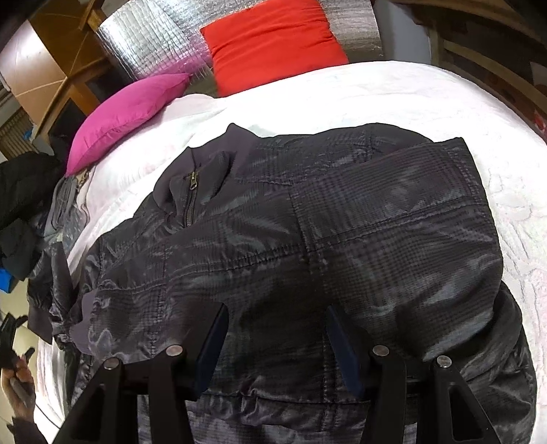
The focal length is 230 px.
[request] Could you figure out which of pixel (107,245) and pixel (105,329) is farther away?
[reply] pixel (107,245)
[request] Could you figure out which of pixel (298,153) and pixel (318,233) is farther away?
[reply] pixel (298,153)
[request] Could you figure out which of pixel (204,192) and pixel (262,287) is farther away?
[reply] pixel (204,192)
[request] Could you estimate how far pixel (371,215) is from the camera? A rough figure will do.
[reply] about 6 in
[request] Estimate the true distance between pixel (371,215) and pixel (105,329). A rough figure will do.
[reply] about 10 in
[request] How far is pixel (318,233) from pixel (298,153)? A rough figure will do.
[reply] about 4 in
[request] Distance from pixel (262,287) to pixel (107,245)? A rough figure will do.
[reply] about 11 in
